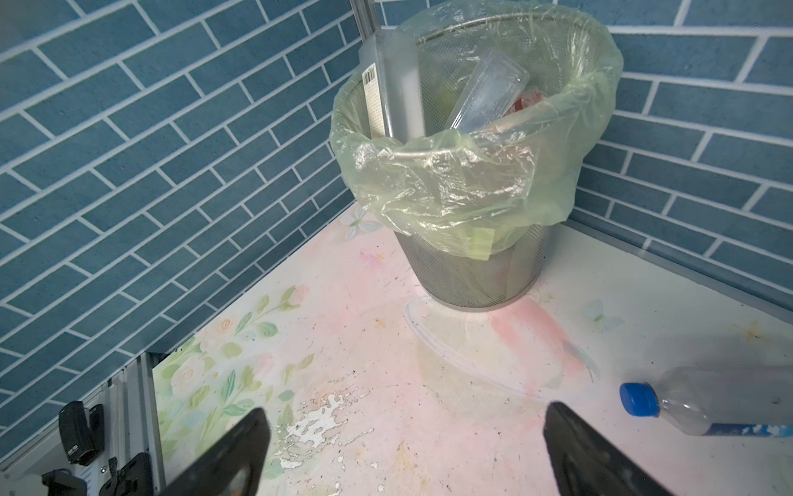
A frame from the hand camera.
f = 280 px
Q1. Suppose the blue cap @ x=637, y=395 gets bumped leftward in the photo. Does that move it toward the centre?
A1. yes

Q2. Moving the blue cap @ x=637, y=395 away from the photo's centre by pulling: which side is the puller on, left or right?
A2. right

